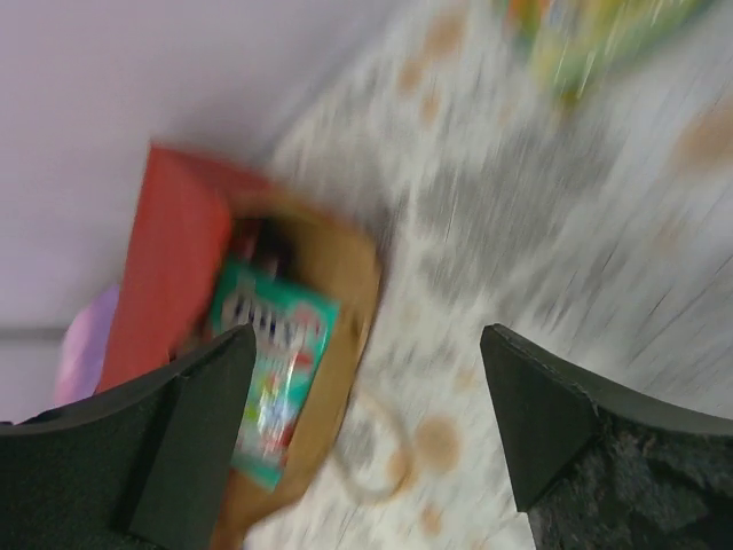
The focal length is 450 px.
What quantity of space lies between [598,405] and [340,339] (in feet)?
1.03

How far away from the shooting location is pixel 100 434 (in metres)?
0.07

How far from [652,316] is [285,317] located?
29.2 centimetres

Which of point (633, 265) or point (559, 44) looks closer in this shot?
point (633, 265)

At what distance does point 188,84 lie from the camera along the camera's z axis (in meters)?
0.42

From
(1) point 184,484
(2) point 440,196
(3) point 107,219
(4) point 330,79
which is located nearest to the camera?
(1) point 184,484

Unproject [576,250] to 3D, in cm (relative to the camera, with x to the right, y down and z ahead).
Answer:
(11.9, -1.7, 25.9)

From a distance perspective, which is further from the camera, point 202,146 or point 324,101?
point 202,146

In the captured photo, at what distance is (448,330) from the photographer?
31.6 cm

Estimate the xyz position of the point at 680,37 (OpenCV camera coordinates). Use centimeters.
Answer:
(16.1, -12.6, 23.0)

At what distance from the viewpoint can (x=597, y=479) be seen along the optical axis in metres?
0.07

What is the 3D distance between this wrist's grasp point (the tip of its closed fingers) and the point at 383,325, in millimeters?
212

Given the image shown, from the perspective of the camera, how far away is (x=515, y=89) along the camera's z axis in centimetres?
29.4

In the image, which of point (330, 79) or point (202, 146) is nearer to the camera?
point (330, 79)

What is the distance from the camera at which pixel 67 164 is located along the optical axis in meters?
0.48

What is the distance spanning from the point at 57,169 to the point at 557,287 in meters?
0.51

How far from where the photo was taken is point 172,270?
32.0 centimetres

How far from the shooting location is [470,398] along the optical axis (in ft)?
0.98

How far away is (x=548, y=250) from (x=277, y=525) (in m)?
0.37

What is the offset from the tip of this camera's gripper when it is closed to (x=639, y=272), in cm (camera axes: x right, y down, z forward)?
(14.3, -2.3, 8.6)

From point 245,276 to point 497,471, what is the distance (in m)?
0.28

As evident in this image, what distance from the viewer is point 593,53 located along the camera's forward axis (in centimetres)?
25.2

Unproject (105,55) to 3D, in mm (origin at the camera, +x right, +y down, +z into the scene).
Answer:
(-225, -191, 377)

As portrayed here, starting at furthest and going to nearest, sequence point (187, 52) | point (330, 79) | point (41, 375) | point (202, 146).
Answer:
point (41, 375) > point (202, 146) > point (330, 79) > point (187, 52)

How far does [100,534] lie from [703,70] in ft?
0.97

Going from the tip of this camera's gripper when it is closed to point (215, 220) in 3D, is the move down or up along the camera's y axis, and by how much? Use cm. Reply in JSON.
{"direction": "up", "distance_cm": 5.4}

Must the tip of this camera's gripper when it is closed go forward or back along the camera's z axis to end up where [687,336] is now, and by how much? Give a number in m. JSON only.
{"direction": "forward", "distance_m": 0.068}
